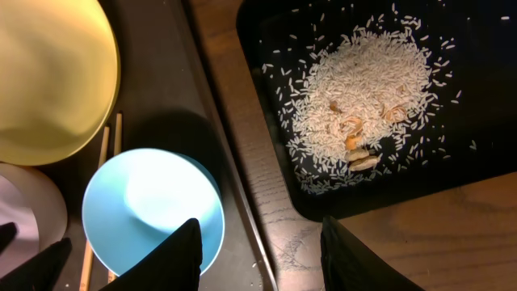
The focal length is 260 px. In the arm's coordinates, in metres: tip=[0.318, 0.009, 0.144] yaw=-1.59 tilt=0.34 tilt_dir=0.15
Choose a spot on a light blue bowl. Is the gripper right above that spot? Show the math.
Light blue bowl: at (151, 190)
Going straight down, the gripper lands at: (267, 165)
Offset right in the picture ≈ -0.114 m
Offset up in the picture ≈ -0.026 m
Picture right, in the arm's axes = (cos(yaw), sin(yaw)) = (cos(-1.59), sin(-1.59)) = (-0.019, -1.000)
Picture up, in the arm's axes = (-sin(yaw), cos(yaw)) = (1.000, -0.019)
Move = offset right · picture right + offset up · picture up = -0.114 · (-0.019, -1.000) + (-0.026) · (1.000, -0.019) = (-0.024, 0.114) m
New position = tip + move = (0.318, 0.009) + (-0.024, 0.114) = (0.294, 0.123) m
Length of the move = √((-0.024)² + 0.114²) = 0.116 m
Lined up (within 0.02 m)? 0.116 ≥ 0.02, so no
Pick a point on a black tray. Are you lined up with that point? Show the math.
Black tray: at (480, 120)
Going straight down, the gripper lands at: (267, 165)
Offset right in the picture ≈ 0.188 m
Offset up in the picture ≈ 0.044 m
Picture right, in the arm's axes = (cos(yaw), sin(yaw)) = (cos(-1.59), sin(-1.59)) = (-0.019, -1.000)
Picture up, in the arm's axes = (-sin(yaw), cos(yaw)) = (1.000, -0.019)
Move = offset right · picture right + offset up · picture up = 0.188 · (-0.019, -1.000) + 0.044 · (1.000, -0.019) = (0.040, -0.189) m
New position = tip + move = (0.318, 0.009) + (0.040, -0.189) = (0.358, -0.180) m
Length of the move = √(0.040² + (-0.189)²) = 0.193 m
Lined up (within 0.02 m)? 0.193 ≥ 0.02, so no
